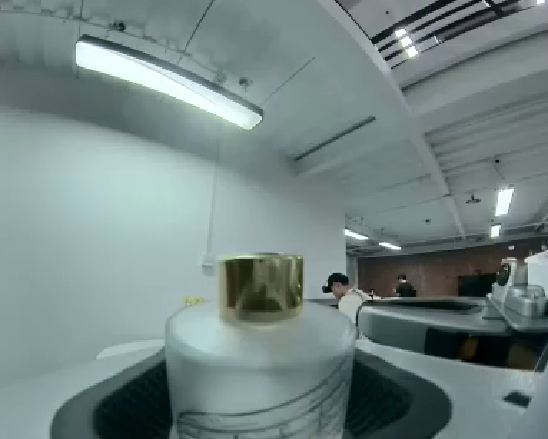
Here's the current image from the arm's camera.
distance camera to the point at [140, 182]	1.4m
the point at [98, 193] vs the small bottle @ [261, 402] nearer	The small bottle @ [261, 402]
the point at [427, 92] depth	1.4m
depth to the point at [170, 208]	1.5m
the point at [92, 127] camera distance	1.2m
the point at [398, 206] distance from lens	3.7m
